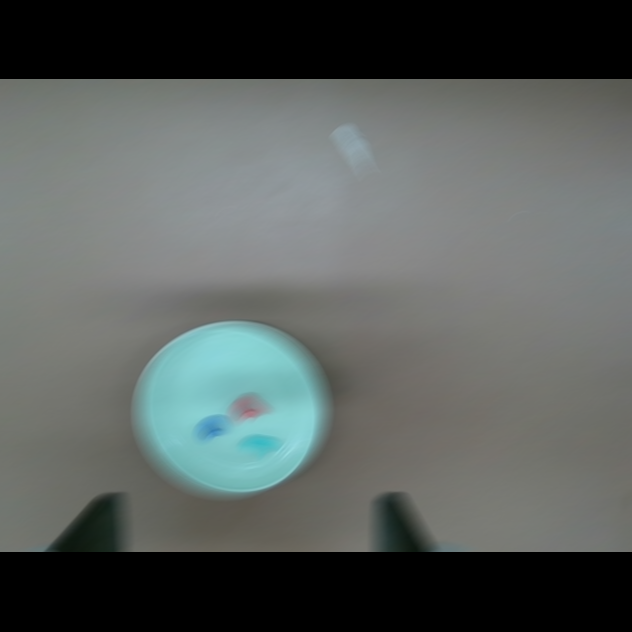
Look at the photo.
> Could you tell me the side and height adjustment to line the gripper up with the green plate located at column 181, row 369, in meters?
0.097 left, 0.002 up
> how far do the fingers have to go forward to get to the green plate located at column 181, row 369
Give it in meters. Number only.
0.316
